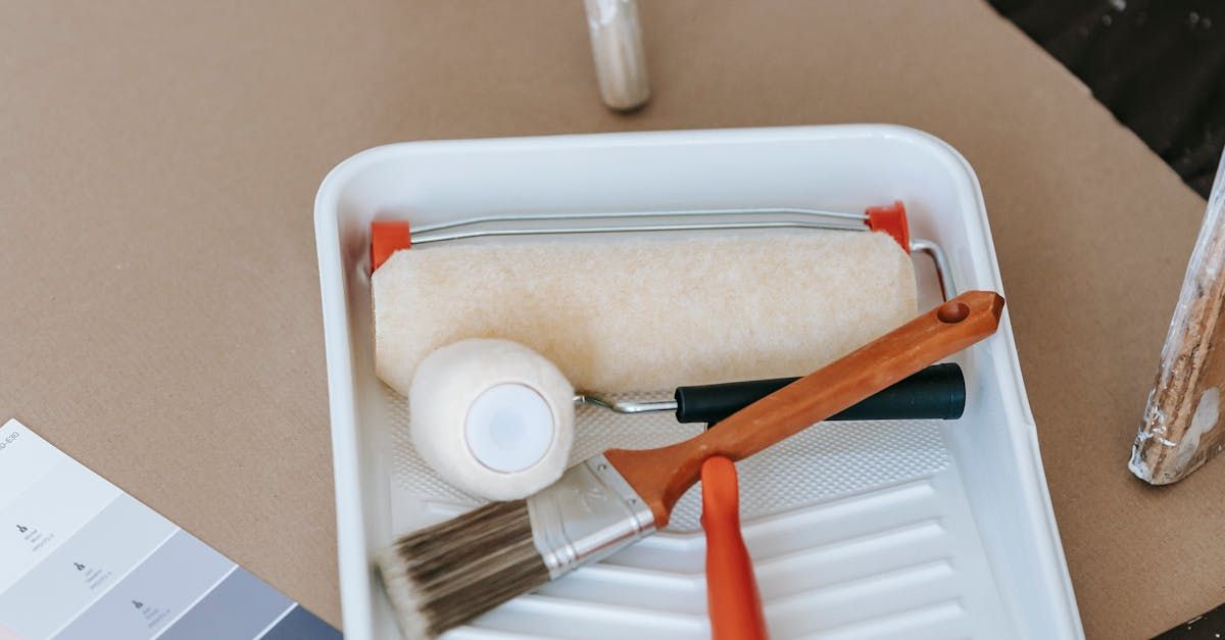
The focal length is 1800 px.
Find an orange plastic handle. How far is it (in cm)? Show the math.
Location: (727, 556)
Edge pixels: (715, 456), (739, 638)
Apparent size = sqrt((739 - 715)**2 + (638 - 456)**2) = 184 px
Actual size ~ 6.9 cm
Distance = focal length * actual size / apparent size = 1800 * 6.9 / 184 = 67.5 cm
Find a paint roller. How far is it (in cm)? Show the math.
Location: (643, 291)
Edge pixels: (375, 294), (915, 287)
Apparent size = sqrt((915 - 375)**2 + (294 - 287)**2) = 540 px
Actual size ~ 22.9 cm
Distance = focal length * actual size / apparent size = 1800 * 22.9 / 540 = 76.3 cm
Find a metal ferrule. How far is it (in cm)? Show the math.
Location: (587, 517)
Edge pixels: (535, 542), (636, 493)
Apparent size = sqrt((636 - 535)**2 + (542 - 493)**2) = 112 px
Actual size ~ 4.3 cm
Distance = focal length * actual size / apparent size = 1800 * 4.3 / 112 = 69.1 cm
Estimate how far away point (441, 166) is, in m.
0.79
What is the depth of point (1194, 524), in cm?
78.9
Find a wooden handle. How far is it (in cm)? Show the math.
Location: (810, 397)
Edge pixels: (633, 486), (1000, 302)
Apparent size = sqrt((1000 - 633)**2 + (486 - 302)**2) = 411 px
Actual size ~ 16.3 cm
Distance = focal length * actual size / apparent size = 1800 * 16.3 / 411 = 71.4 cm
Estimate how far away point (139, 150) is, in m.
0.90
